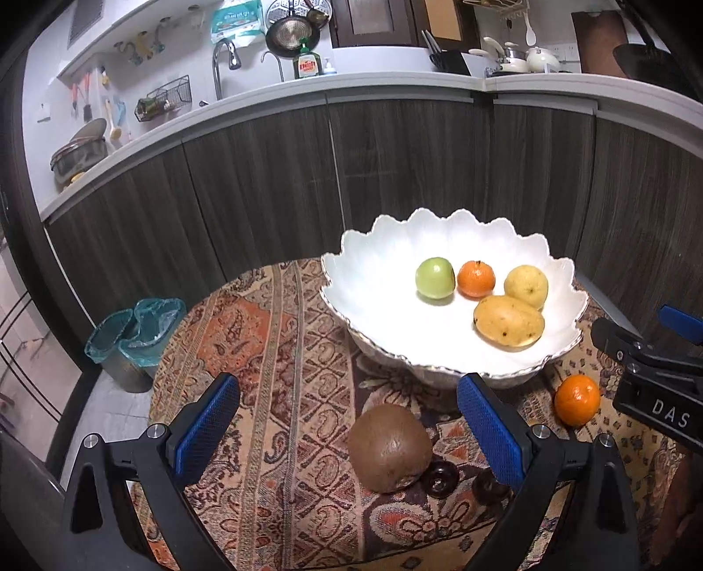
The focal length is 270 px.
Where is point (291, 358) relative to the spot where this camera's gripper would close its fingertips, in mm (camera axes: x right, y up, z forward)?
(-58, -26, 138)

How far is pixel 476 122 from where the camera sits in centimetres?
57.0

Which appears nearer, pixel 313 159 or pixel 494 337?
pixel 494 337

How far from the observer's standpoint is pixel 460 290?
31.1 centimetres

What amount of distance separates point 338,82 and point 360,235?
0.46m

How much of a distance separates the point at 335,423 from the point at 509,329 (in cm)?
17.6

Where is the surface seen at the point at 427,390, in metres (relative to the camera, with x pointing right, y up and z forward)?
(0.070, -0.082, 0.222)

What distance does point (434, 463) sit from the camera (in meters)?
0.15

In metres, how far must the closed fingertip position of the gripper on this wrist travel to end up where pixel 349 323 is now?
0.08

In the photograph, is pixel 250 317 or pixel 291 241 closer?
pixel 250 317

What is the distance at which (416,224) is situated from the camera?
0.37 m

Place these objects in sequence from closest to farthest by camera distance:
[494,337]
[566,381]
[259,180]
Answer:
[566,381] → [494,337] → [259,180]

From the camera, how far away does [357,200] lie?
69.9 centimetres

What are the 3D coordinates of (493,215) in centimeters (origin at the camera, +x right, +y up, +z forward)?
(42.7, 24.4, 69.1)

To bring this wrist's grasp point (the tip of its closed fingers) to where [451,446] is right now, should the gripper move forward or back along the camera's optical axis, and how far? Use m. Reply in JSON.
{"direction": "forward", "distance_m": 0.045}

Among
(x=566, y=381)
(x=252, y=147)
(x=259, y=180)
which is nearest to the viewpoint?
(x=566, y=381)

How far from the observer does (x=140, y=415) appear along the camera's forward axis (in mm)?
730

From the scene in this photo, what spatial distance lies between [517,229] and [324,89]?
0.59 m

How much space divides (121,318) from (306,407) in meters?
1.03

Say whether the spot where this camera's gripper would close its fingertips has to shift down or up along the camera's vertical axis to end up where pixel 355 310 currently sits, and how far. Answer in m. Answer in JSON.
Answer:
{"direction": "up", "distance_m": 0.023}

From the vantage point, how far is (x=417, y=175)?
26.22 inches

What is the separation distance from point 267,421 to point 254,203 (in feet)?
2.03

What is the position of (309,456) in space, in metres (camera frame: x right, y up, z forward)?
(-0.030, -0.123, 0.183)

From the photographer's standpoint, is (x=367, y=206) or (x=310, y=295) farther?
(x=367, y=206)

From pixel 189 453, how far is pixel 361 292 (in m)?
0.26

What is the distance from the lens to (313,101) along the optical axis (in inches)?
20.78

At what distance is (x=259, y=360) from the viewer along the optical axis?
267 mm
